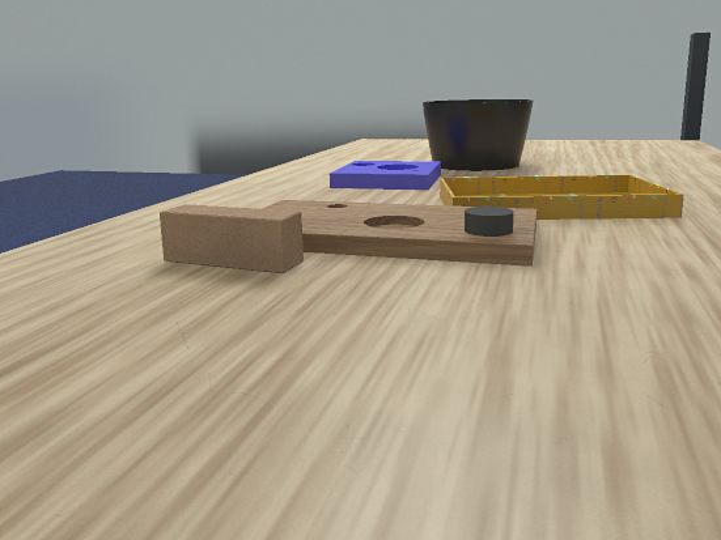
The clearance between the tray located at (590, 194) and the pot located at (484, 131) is 6.1 in.
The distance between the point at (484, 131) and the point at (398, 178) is 6.0 in.
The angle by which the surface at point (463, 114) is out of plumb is 8°.
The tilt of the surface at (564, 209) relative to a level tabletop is 90°.
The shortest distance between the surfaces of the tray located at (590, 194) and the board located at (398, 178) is 1.5 in.
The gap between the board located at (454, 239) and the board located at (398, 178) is 5.1 in.
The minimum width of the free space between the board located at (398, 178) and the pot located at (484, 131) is 1.5 in.
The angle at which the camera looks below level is 17°.
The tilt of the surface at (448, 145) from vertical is 11°.
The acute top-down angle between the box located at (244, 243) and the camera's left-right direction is 21°.
